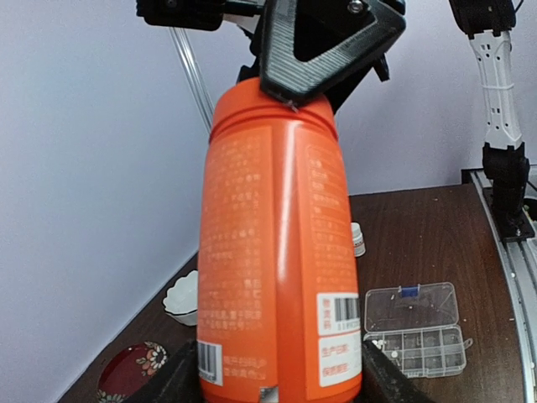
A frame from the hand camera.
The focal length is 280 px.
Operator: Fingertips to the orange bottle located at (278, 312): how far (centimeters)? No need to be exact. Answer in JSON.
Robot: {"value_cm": 4}
